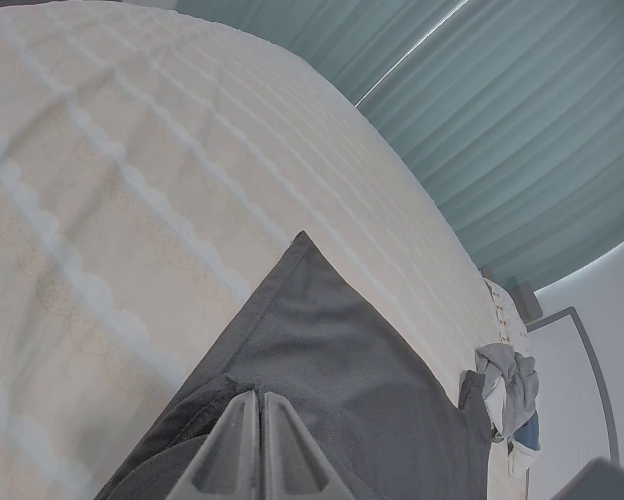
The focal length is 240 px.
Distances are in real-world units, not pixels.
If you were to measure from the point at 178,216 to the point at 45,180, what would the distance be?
0.331ft

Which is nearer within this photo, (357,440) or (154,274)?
(154,274)

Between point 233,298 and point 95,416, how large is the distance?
114 millimetres

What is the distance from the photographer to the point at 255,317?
0.165m

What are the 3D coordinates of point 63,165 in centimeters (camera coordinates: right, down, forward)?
(-16.9, -6.6, 11.3)

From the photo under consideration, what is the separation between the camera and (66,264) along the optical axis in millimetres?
93

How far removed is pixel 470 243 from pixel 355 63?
130.8 centimetres

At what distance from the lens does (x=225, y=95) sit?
1.028 feet

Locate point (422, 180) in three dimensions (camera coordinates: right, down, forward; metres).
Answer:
(0.684, -0.428, 1.472)

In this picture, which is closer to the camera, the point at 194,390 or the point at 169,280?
the point at 194,390

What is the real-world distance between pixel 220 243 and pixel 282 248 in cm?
6.4

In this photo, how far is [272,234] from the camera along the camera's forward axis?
229mm

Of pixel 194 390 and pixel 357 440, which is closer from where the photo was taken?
pixel 194 390

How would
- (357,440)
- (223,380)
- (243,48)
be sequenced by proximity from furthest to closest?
(243,48) > (357,440) > (223,380)

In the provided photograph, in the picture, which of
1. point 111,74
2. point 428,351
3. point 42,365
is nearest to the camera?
point 42,365

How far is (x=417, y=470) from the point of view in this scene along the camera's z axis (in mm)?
189

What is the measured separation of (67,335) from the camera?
0.079m

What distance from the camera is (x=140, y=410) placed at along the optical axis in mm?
88

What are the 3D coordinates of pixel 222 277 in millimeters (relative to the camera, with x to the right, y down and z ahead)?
(-64, 19, 167)

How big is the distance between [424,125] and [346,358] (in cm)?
149.9

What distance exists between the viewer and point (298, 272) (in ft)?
0.713

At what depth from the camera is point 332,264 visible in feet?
0.892

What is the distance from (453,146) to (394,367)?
4.837 feet
